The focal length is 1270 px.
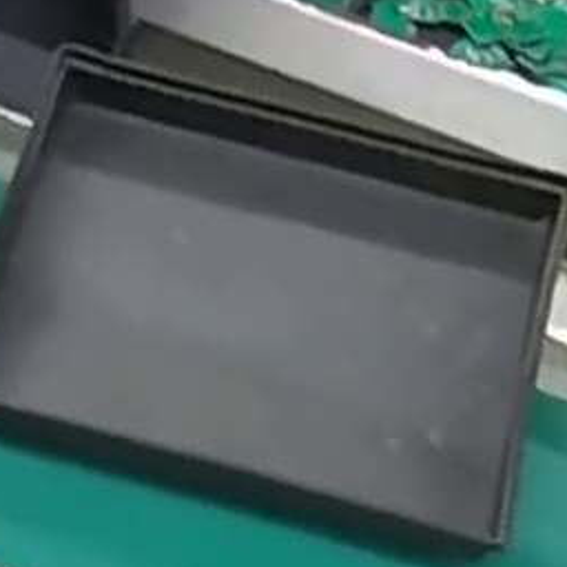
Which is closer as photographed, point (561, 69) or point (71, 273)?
point (71, 273)

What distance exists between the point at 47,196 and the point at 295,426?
0.144 meters

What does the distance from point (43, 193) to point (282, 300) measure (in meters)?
0.112

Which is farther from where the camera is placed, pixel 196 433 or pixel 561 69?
pixel 561 69

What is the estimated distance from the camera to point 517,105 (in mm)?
672

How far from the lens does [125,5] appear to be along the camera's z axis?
0.663 metres

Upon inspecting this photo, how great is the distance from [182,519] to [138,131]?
17.4cm

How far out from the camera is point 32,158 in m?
0.532

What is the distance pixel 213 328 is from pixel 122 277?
0.044 m

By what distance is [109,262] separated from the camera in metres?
0.540

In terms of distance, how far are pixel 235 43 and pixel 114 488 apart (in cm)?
27.5

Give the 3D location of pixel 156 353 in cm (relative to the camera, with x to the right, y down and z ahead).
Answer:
(-5.3, 2.9, 52.7)

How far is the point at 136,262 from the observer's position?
545 mm

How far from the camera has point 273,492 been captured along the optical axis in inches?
19.90

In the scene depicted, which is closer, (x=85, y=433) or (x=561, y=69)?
(x=85, y=433)

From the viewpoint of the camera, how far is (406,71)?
67.4cm

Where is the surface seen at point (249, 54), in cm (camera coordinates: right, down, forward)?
(-1.8, -11.9, 67.8)

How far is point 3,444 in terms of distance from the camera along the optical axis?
49.4 cm

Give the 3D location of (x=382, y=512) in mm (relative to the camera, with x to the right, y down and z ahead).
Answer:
(39, 92, 502)

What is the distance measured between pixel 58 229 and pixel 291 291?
4.07 inches

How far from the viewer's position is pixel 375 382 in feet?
1.749
